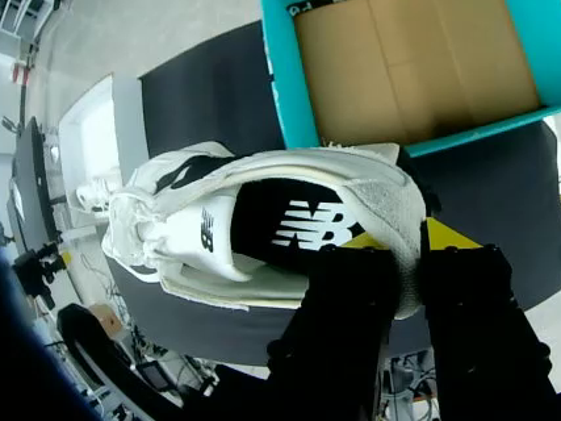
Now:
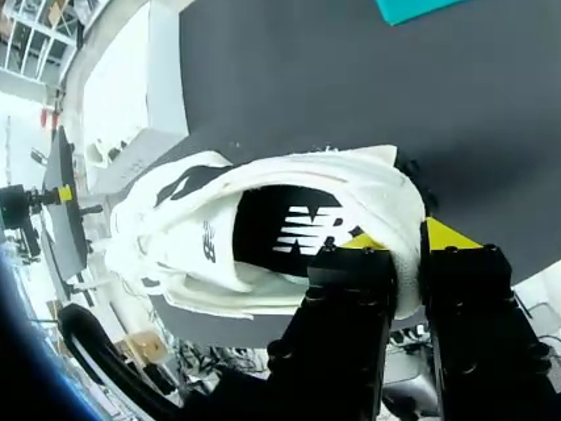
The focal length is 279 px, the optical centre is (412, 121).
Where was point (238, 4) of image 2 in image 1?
[193, 92]
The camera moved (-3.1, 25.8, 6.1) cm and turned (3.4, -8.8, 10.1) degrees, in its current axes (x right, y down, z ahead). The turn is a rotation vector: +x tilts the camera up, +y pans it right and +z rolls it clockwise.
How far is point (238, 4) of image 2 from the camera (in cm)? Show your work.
Match in image 1: (193, 92)
Lens distortion: too large to triangulate
Estimated depth: about 41.3 cm
